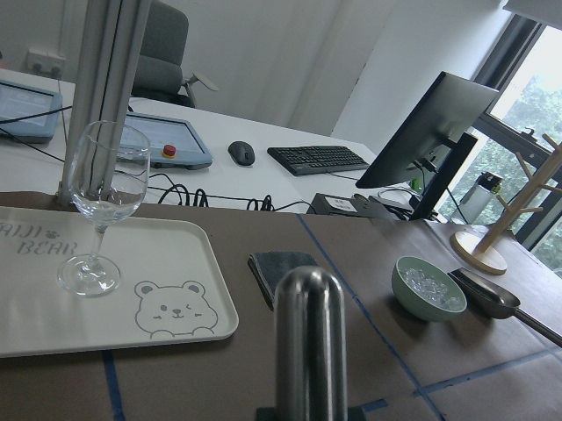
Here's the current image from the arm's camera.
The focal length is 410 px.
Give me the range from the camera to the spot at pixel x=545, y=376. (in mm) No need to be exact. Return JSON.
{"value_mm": 723}
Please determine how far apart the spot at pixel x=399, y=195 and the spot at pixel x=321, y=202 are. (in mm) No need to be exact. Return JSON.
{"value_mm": 526}
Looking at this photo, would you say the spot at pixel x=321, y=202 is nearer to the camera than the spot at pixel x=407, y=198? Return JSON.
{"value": true}
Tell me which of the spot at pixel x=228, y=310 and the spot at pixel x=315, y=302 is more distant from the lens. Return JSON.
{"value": "spot at pixel x=228, y=310"}
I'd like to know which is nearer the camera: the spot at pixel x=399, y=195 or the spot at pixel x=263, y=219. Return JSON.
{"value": "spot at pixel x=263, y=219"}
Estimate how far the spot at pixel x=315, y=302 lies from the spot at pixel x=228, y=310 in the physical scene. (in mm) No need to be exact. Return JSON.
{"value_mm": 450}
